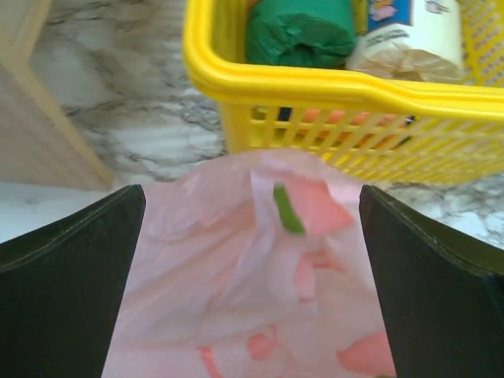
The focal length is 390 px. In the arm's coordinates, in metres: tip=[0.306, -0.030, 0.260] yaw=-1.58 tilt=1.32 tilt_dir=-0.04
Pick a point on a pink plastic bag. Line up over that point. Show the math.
Pink plastic bag: pixel (235, 296)
Where the gripper would land: (229, 273)
Gap right in the image ≈ 0.002 m
Gap up in the image ≈ -0.027 m
Image right, in the arm's axes = (cos(yaw), sin(yaw)) = (cos(-1.58), sin(-1.58)) = (-0.009, -1.000)
Image up, in the arm's axes = (-sin(yaw), cos(yaw)) = (1.000, -0.009)
Move = gap right × image right + gap up × image up = 0.002 × (-0.009, -1.000) + (-0.027) × (1.000, -0.009) = (-0.027, -0.002) m
Goal = tip + move = (0.306, -0.030) + (-0.027, -0.002) = (0.279, -0.032) m
Length of the move = √((-0.027)² + (-0.002)²) = 0.027 m
Lined up before the move (within 0.02 m)? 0.027 ≥ 0.02, so no
